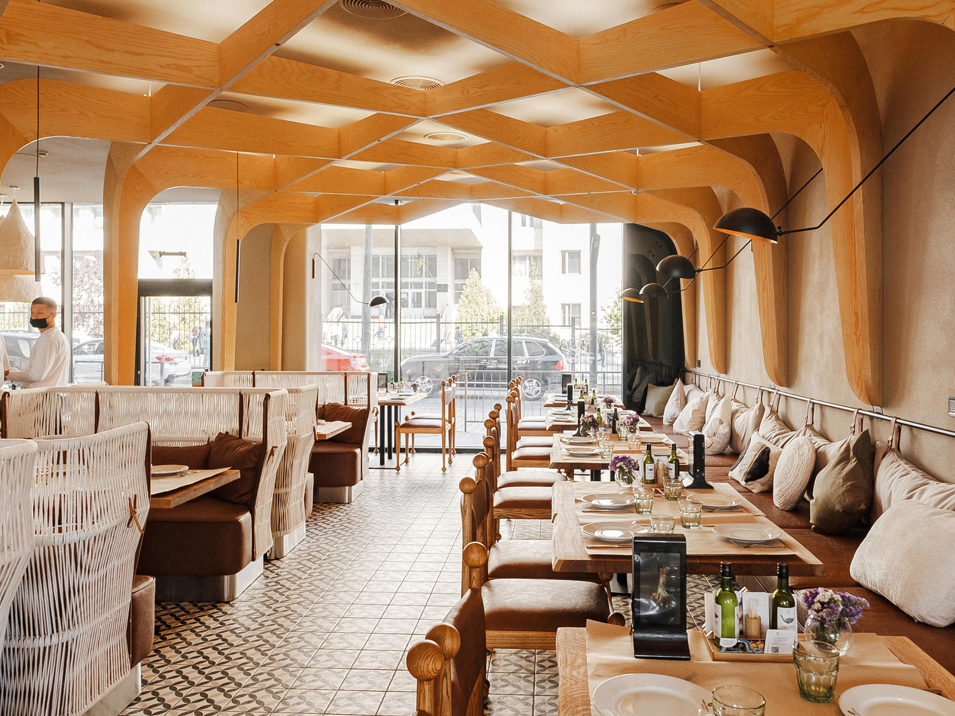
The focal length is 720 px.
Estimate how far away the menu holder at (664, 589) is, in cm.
159.7
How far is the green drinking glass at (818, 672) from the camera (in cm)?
136.9
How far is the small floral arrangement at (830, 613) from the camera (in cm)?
157.7
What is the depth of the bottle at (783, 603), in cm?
157.7
